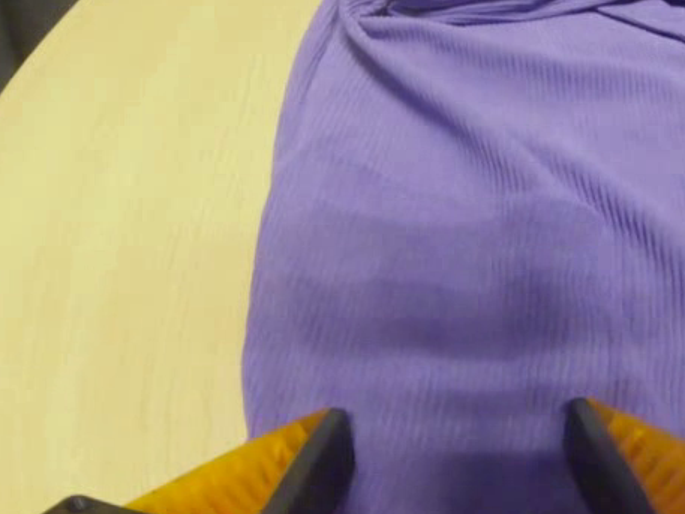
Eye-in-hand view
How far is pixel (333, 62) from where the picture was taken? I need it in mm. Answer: Pixel (333, 62) appears at a camera distance of 227 mm.
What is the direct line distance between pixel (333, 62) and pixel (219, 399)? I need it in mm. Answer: The distance separating pixel (333, 62) and pixel (219, 399) is roughly 186 mm.
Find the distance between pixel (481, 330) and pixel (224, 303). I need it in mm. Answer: Pixel (481, 330) and pixel (224, 303) are 102 mm apart.
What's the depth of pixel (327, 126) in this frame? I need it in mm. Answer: The range from the camera to pixel (327, 126) is 208 mm.
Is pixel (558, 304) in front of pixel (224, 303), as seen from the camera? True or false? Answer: True
